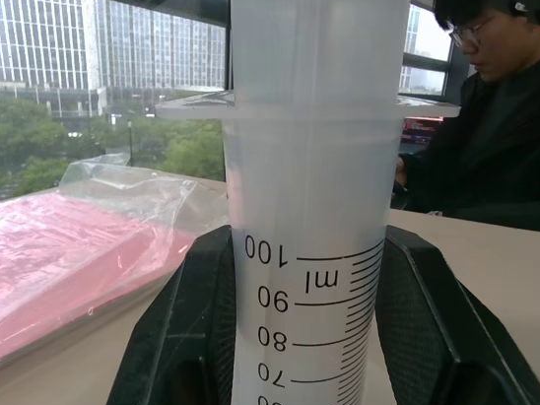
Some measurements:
**depth of the spot at (303, 393)**
About 8.4 centimetres

**distance camera the spot at (346, 245)**
About 7.4 centimetres

**What margin of depth does the spot at (62, 209) have over the spot at (399, 106)?**
About 33.4 centimetres

**How far into the scene is the syringe at (309, 224), counting from the camera?**
About 7.2 centimetres

**how about the spot at (447, 274), is it farther than 3 centimetres from the camera**
Yes

**The spot at (447, 274) and the spot at (205, 271): distance?**
About 4.5 centimetres

**In three-dimensional space, how far apart are the syringe at (309, 224) and the spot at (346, 245)?**
About 0.9 centimetres

